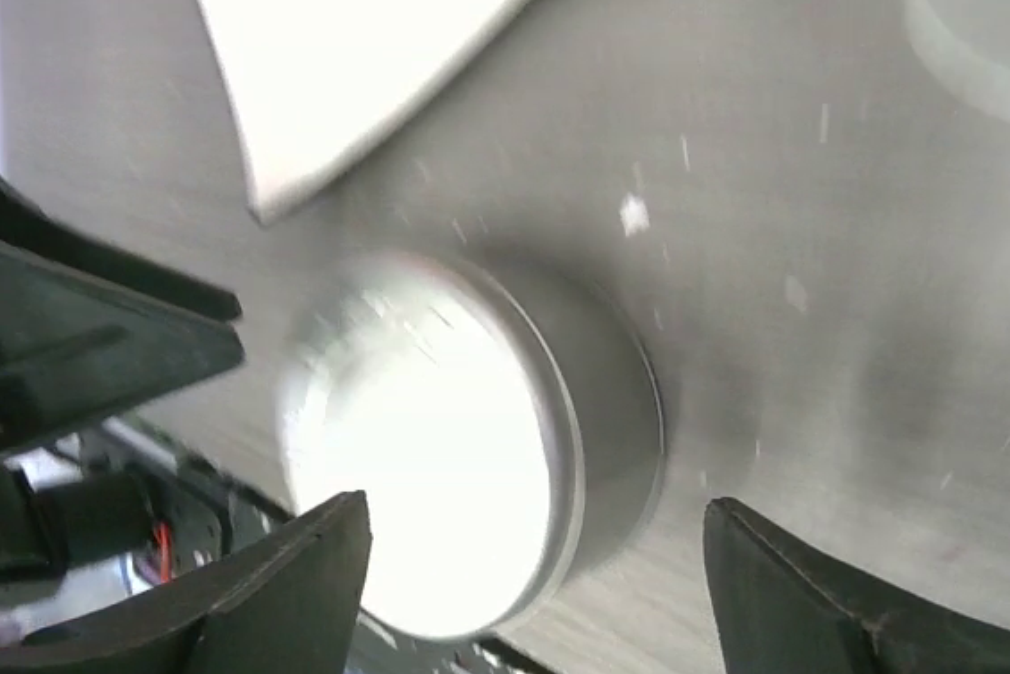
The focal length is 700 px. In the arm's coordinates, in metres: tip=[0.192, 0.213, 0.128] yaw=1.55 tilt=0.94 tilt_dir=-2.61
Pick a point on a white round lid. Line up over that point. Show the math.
White round lid: at (413, 404)
Spot straight below the gripper: (726, 448)
Error right in the image ≈ -0.080 m
Error up in the image ≈ 0.015 m
Image right, in the arm's axes = (cos(yaw), sin(yaw)) = (cos(1.55), sin(1.55)) = (0.021, 1.000)
Image up, in the arm's axes = (-sin(yaw), cos(yaw)) = (-1.000, 0.021)
Move = error right · image right + error up · image up = -0.080 · (0.021, 1.000) + 0.015 · (-1.000, 0.021) = (-0.017, -0.080) m
Target = tip + move = (0.192, 0.213) + (-0.017, -0.080) = (0.175, 0.133) m
Length of the move = √((-0.017)² + (-0.080)²) = 0.082 m
Lined up already (within 0.02 m)? 0.082 ≥ 0.02, so no
